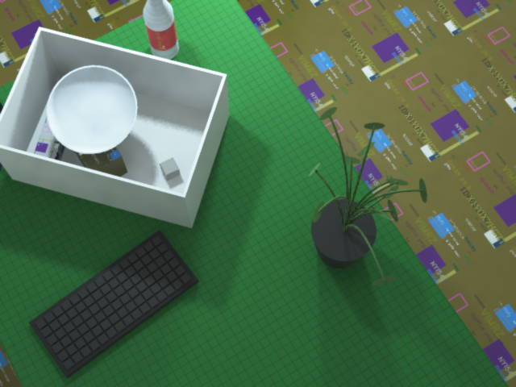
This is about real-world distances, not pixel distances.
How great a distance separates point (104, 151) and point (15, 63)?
3.477ft

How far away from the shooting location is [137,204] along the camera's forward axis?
1606 millimetres

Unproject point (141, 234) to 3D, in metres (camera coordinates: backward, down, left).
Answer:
(-1.644, 0.080, 0.230)

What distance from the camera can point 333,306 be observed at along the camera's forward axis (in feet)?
5.224

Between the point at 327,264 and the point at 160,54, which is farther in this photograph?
the point at 160,54

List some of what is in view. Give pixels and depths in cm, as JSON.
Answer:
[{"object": "keyboard", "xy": [113, 303], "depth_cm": 157.6}]

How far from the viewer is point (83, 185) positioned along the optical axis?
5.231ft

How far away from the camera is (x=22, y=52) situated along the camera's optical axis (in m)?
2.542

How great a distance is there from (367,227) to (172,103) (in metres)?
0.501

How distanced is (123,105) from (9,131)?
0.223 meters

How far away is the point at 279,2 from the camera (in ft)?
8.558

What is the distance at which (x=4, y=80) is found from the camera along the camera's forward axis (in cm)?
250.6

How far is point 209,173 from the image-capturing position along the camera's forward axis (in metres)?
1.684

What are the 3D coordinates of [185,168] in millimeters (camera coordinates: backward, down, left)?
(-1693, -52, 148)

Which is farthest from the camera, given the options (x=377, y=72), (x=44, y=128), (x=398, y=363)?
(x=377, y=72)

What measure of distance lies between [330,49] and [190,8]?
80.4 cm

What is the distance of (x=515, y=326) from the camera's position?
2237mm
